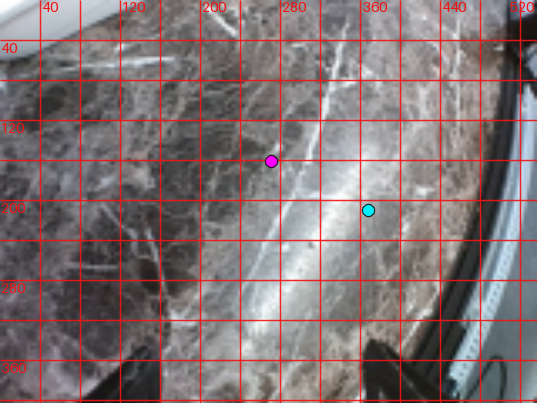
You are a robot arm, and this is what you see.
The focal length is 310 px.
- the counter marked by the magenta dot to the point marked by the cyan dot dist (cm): 9.1
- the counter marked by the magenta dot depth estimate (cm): 21.8
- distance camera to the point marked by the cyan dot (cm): 24.5
